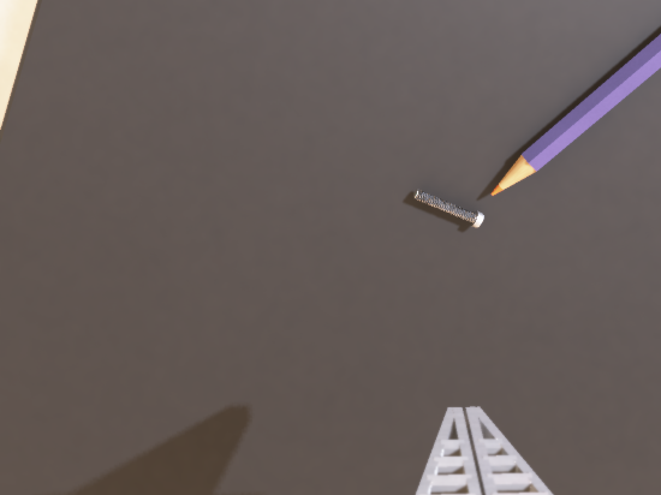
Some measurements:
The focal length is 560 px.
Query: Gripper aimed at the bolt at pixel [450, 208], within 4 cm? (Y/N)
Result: Y
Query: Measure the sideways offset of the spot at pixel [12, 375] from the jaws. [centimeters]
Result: left by 18.9 cm
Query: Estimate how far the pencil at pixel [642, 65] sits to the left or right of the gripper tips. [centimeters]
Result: right by 6.5 cm
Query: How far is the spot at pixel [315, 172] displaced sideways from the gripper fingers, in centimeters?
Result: left by 4.4 cm
